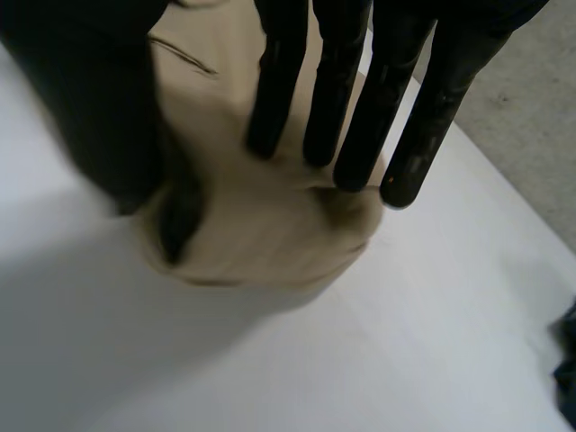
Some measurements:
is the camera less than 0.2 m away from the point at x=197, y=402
yes
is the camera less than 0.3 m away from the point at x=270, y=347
yes
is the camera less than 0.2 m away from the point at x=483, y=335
no
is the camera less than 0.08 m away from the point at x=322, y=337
no
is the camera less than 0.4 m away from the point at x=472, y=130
no
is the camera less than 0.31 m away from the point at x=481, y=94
no
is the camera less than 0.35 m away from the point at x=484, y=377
yes
